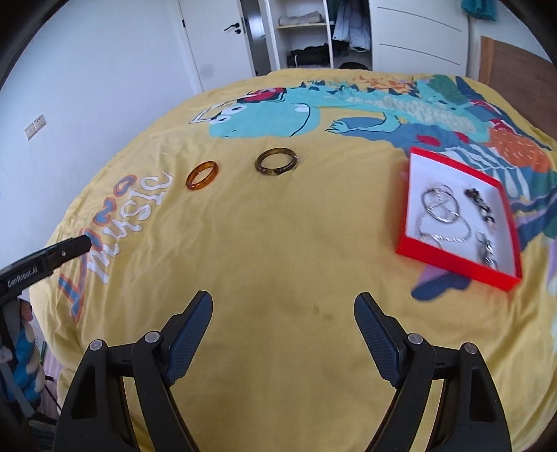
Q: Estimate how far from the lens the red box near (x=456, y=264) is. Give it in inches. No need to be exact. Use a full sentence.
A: From the viewpoint of this photo, the red box near (x=456, y=264) is 8 inches away.
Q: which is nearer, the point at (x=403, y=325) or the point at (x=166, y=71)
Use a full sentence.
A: Of the point at (x=403, y=325) and the point at (x=166, y=71), the lower depth value goes to the point at (x=403, y=325).
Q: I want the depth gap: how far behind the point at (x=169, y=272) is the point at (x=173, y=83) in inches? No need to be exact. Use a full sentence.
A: The additional distance from the camera to the point at (x=173, y=83), beyond the point at (x=169, y=272), is 51 inches.
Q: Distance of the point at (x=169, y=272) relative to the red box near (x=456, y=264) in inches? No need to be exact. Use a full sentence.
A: The Euclidean distance from the red box near (x=456, y=264) to the point at (x=169, y=272) measures 15 inches.
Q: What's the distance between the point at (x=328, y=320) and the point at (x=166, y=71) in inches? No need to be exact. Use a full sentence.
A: The actual distance between the point at (x=328, y=320) and the point at (x=166, y=71) is close to 96 inches.
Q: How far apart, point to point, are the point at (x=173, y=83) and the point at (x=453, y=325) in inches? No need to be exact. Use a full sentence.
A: Taking depth into account, the point at (x=173, y=83) and the point at (x=453, y=325) are 101 inches apart.
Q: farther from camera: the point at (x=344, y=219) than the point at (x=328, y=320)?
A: yes
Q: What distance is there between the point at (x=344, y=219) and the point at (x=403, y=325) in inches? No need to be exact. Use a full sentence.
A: The real-world distance between the point at (x=344, y=219) and the point at (x=403, y=325) is approximately 6 inches.
